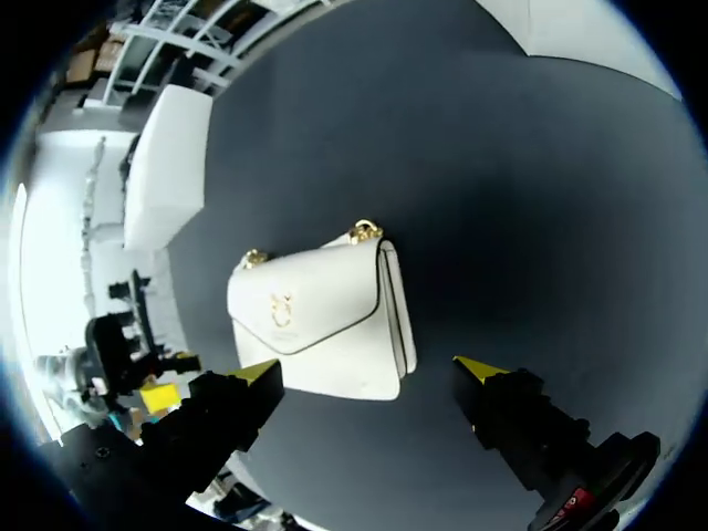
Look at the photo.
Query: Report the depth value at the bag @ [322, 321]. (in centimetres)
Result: It's 18.8 cm away.
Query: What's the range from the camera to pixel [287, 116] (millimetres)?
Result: Roughly 262 mm from the viewpoint.
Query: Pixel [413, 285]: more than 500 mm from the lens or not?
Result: No.
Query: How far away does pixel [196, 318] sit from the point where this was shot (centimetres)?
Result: It's 43.4 cm away.
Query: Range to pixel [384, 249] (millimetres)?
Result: The camera is 195 mm from pixel [384, 249].
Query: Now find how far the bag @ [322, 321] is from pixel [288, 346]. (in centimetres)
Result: 5.2 cm
